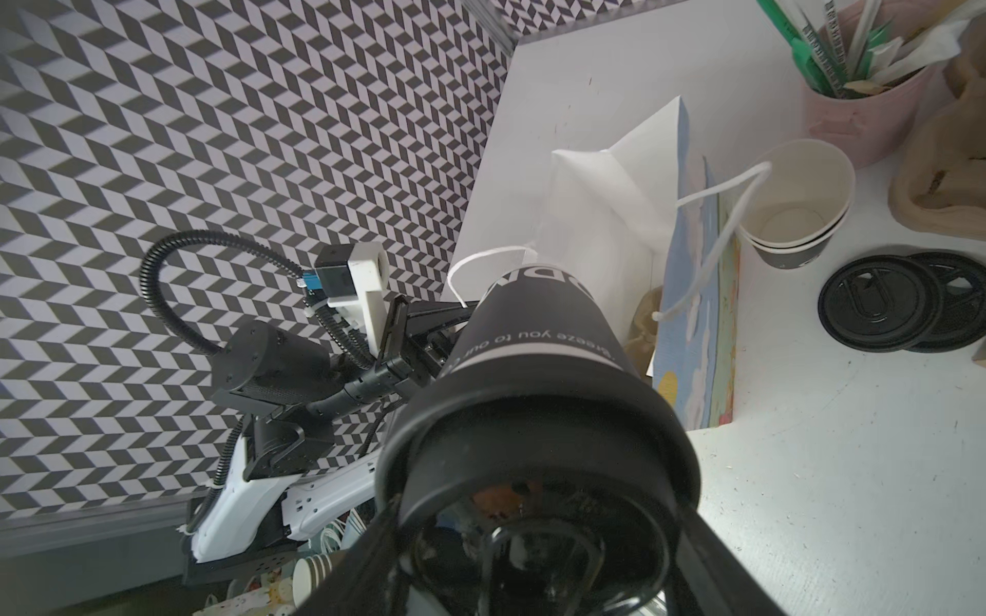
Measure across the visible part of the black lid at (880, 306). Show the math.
Physical size ~ 8.7 cm
Edges: (880, 255), (880, 351)
Size in the image = 351 - 255 = 96 px
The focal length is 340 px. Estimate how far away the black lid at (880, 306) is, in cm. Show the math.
Depth = focal length * physical size / size in the image = 340 * 8.7 / 96 = 30.8 cm
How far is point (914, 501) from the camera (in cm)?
31.5
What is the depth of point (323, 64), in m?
0.574
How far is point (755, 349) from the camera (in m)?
0.407
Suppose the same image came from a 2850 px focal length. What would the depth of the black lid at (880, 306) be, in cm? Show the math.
Depth = focal length * physical size / size in the image = 2850 * 8.7 / 96 = 258.3 cm
